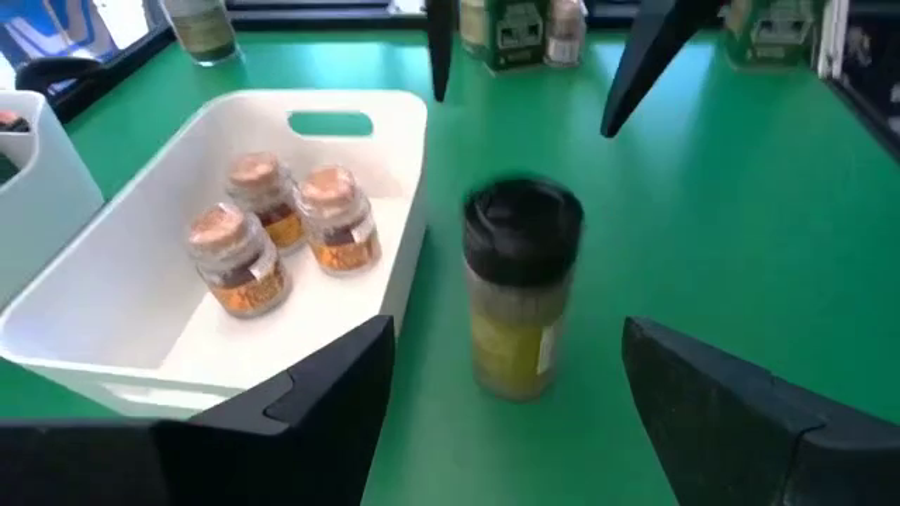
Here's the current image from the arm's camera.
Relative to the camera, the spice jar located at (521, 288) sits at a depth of 16.0 centimeters.
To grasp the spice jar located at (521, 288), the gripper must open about 3.8 centimeters.
